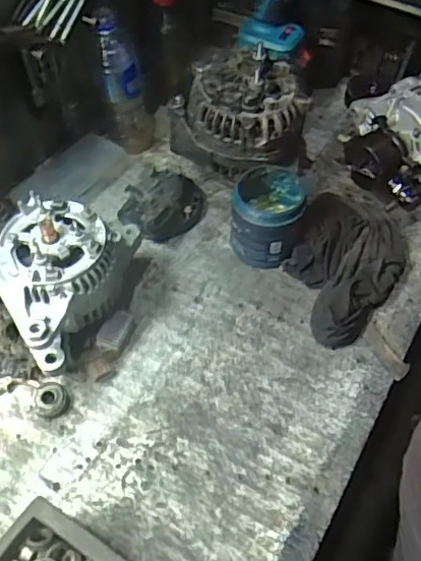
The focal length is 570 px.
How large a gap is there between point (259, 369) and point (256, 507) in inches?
6.06

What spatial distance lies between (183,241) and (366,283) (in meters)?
0.252

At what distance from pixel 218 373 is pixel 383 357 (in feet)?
0.650

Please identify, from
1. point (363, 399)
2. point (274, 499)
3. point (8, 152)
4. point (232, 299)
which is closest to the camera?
point (274, 499)

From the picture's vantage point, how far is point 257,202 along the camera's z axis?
777mm

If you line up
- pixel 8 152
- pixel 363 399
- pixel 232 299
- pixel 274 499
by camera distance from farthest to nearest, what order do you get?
pixel 8 152 → pixel 232 299 → pixel 363 399 → pixel 274 499

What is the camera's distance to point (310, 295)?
2.363ft

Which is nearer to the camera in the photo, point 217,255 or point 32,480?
point 32,480

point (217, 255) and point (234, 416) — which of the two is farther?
point (217, 255)

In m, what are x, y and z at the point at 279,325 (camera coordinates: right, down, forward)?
(0.085, 0.056, 0.695)

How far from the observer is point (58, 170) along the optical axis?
837 millimetres

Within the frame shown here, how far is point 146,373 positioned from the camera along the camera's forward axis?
659 millimetres

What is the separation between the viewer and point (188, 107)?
28.81 inches

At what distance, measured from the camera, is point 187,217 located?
782 mm

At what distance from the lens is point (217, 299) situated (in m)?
0.720

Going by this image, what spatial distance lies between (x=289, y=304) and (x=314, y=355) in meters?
0.077

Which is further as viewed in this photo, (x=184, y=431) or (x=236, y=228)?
(x=236, y=228)

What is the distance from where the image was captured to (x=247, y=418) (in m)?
0.627

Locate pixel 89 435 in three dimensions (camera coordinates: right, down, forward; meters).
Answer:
(-0.129, 0.167, 0.620)

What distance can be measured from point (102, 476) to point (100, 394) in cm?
9.0

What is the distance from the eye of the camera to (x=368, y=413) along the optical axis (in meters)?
0.629

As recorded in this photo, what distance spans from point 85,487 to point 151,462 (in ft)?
0.226

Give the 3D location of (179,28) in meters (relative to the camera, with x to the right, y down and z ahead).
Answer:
(-0.047, -0.381, 0.860)
